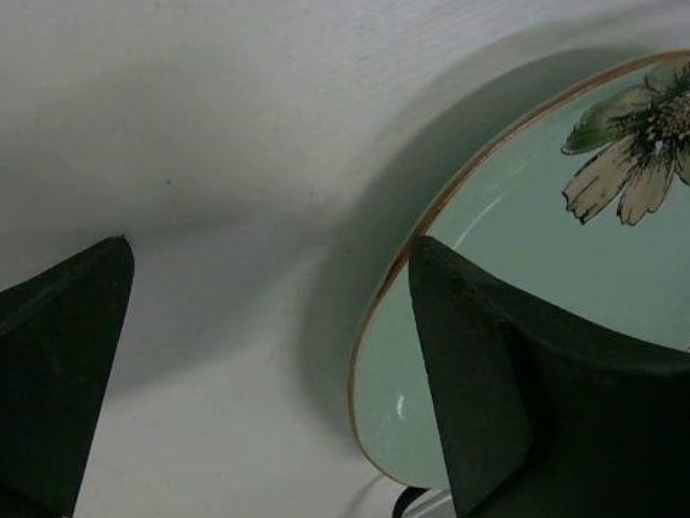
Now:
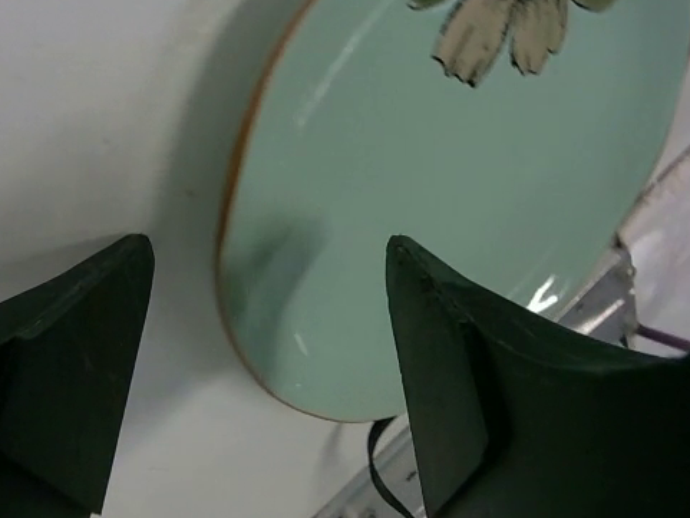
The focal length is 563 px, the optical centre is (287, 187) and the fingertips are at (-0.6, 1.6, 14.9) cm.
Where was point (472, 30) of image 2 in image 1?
[597, 179]
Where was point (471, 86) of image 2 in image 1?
[581, 223]
